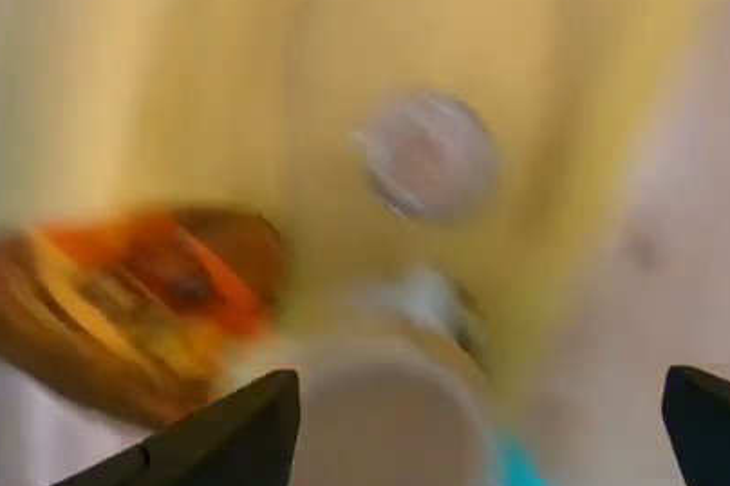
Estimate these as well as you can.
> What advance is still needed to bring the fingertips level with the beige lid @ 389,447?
The beige lid @ 389,447: 1.5 cm.
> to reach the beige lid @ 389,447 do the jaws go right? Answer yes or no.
no
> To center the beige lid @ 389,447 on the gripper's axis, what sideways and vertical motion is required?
It's 1.9 cm to the left and 2.3 cm down.
